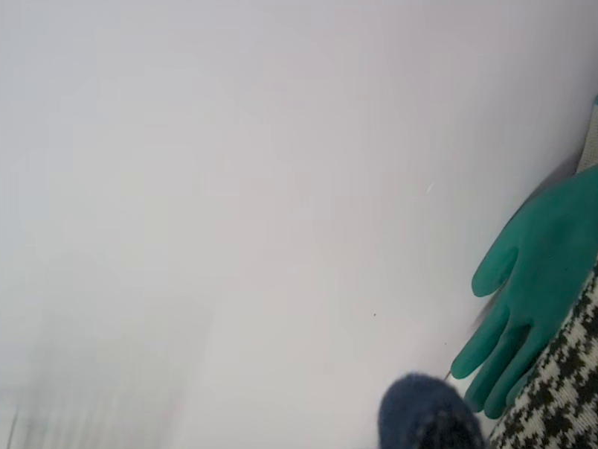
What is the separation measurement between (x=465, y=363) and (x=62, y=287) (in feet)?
0.91

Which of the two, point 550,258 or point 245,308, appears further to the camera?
point 245,308

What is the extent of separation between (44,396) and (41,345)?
0.147 feet

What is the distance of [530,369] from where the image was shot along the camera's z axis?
29.8cm

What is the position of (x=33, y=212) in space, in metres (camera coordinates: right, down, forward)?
(-0.141, -0.004, 0.309)

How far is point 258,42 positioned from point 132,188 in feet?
0.34

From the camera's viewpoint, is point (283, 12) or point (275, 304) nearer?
point (283, 12)

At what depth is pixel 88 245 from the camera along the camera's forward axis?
324 mm

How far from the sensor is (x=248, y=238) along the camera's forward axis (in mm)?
336

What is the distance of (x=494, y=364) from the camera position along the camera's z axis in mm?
329

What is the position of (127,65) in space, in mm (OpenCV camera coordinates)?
(-80, -71, 277)

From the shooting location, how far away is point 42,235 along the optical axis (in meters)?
0.32

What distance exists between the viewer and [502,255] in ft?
1.14

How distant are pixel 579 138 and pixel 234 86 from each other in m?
0.24

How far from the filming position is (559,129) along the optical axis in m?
0.33

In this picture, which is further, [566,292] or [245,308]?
[245,308]

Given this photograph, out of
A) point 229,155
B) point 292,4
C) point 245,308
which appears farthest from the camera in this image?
point 245,308

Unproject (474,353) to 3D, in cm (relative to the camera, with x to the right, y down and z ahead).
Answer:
(13.3, 9.1, 35.5)

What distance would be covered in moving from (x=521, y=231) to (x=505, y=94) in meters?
0.09

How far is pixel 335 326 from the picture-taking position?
38.6 cm

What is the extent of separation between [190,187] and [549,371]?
0.768ft

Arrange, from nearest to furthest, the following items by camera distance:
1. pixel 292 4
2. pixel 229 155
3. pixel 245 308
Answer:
pixel 292 4, pixel 229 155, pixel 245 308

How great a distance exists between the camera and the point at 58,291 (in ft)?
1.11
